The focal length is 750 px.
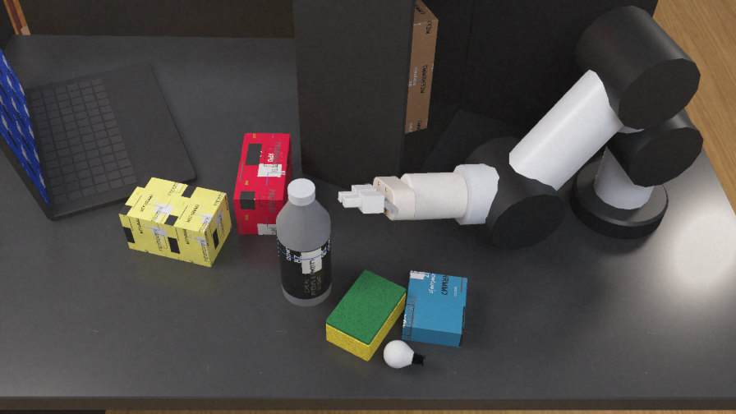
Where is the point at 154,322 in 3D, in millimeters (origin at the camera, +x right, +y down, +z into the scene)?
(-261, 141, 910)

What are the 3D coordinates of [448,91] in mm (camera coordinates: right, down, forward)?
(127, -183, 1182)

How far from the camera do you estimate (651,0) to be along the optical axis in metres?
0.954

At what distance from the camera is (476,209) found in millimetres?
912

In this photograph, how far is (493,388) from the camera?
0.859 metres

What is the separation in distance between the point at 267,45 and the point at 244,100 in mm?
157

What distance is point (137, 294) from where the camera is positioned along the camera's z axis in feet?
3.078

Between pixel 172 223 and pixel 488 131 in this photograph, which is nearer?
pixel 172 223

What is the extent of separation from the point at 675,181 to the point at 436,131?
1.184 feet

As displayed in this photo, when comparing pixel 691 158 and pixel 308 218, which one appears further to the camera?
pixel 691 158

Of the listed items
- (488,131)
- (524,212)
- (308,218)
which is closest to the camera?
(308,218)

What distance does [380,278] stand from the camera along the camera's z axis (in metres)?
0.913

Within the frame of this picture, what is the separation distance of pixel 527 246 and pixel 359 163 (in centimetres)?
25.2

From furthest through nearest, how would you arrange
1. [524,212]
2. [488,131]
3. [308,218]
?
1. [488,131]
2. [524,212]
3. [308,218]

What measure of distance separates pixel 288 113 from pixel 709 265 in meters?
0.652

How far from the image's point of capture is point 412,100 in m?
1.101

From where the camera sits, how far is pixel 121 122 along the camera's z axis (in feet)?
3.756

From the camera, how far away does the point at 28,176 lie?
0.955 meters

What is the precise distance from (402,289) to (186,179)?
1.210 ft

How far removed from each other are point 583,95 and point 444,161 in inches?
11.44

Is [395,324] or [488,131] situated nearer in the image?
[395,324]

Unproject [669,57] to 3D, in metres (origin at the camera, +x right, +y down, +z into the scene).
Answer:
(0.325, -0.162, 0.807)

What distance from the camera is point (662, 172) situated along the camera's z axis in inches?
37.22
